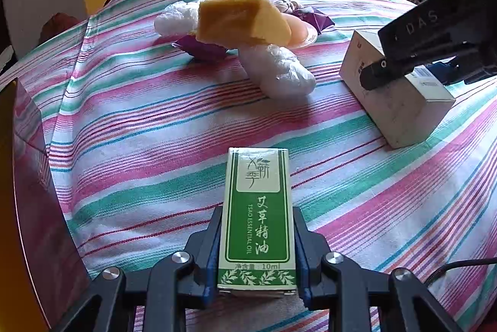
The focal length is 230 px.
Q: width of the green box at (x=256, y=243)?
A: 3.0 cm
Q: Distance from the yellow sponge at (x=235, y=21) to the white box at (x=406, y=109)?
A: 13.9 cm
